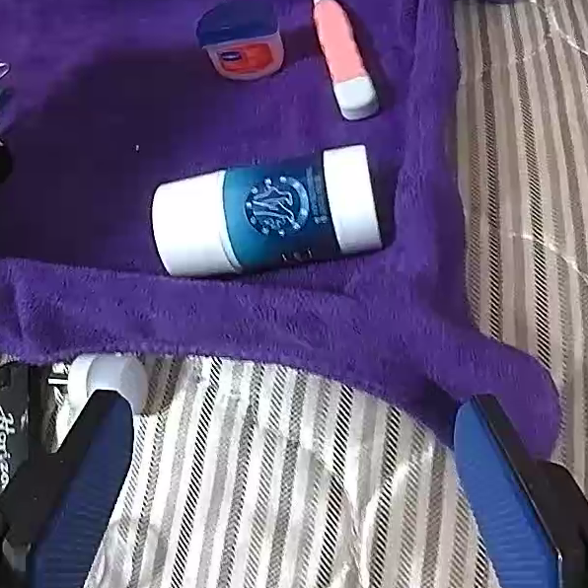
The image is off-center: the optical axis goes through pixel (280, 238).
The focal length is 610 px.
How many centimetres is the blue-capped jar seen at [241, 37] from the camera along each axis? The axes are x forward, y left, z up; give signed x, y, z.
(25.5, 2.4, 9.2)

